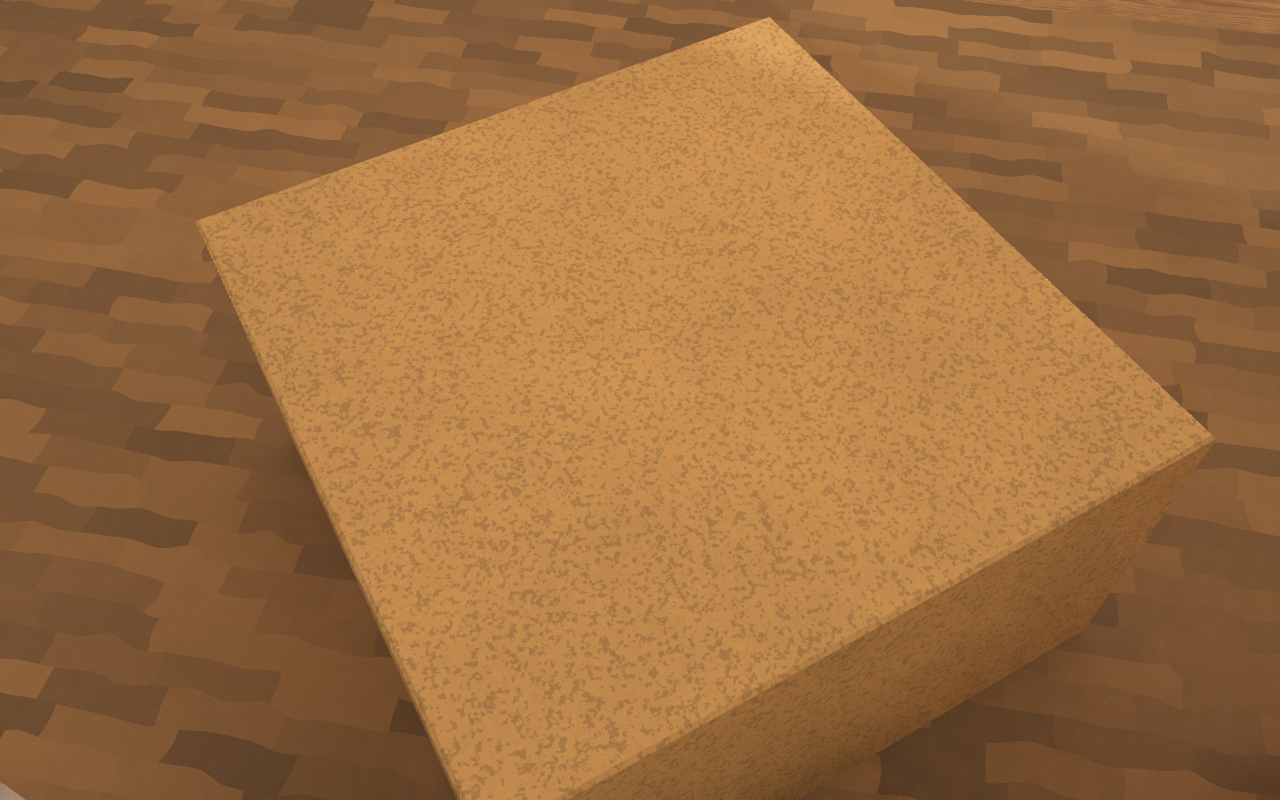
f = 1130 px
nearer of pixel [676, 219] and the box located at [693, 429] = The box located at [693, 429]
farther target (pixel [678, 692], pixel [521, 163]) = Pixel [521, 163]
straight-line distance pixel [789, 217] to the box located at [693, 429] = 5.8 centimetres
camera range to pixel [531, 244] = 23.2 centimetres
